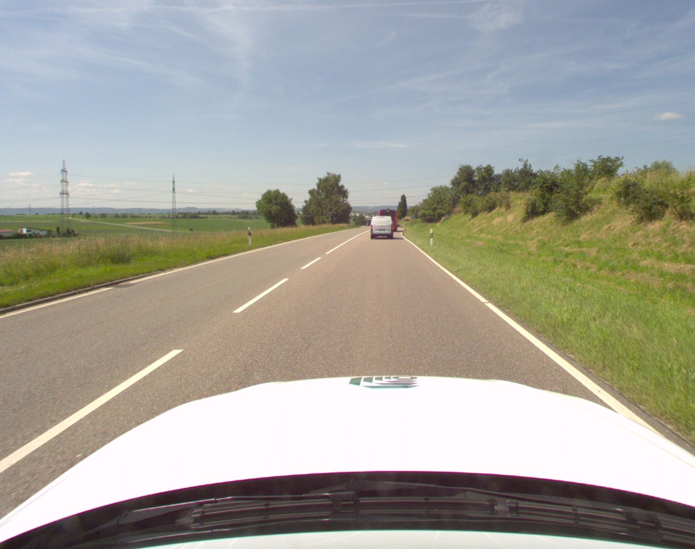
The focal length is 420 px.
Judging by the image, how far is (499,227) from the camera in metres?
27.0

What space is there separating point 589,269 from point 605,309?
281 inches

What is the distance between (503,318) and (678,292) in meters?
4.53

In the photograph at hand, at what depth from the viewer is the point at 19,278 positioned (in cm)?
1100

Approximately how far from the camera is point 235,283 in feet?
33.9

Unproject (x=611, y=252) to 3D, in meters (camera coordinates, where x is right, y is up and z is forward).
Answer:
(8.13, 0.66, 12.18)

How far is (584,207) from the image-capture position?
18.0 meters

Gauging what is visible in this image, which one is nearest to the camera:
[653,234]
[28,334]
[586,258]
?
[28,334]

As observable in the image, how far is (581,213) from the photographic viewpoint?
18.0 m

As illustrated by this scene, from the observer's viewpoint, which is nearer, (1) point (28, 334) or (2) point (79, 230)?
(1) point (28, 334)

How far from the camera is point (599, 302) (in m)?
6.32

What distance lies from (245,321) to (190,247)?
1504cm

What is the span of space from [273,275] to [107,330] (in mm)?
5709

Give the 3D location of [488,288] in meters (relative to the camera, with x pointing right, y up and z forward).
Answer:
(2.87, -0.27, 8.29)

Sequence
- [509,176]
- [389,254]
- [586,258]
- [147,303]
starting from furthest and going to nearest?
1. [509,176]
2. [389,254]
3. [586,258]
4. [147,303]

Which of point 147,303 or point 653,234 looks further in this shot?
point 653,234

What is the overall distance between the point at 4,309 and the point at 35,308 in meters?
0.41

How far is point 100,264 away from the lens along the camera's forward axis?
45.8 ft

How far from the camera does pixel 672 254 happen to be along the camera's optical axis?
991 centimetres

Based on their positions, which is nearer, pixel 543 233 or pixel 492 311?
pixel 492 311

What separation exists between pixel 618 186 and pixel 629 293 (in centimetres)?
1101

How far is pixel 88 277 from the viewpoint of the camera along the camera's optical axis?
33.9 ft

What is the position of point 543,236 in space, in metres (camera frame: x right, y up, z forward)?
(9.28, 1.76, 18.83)
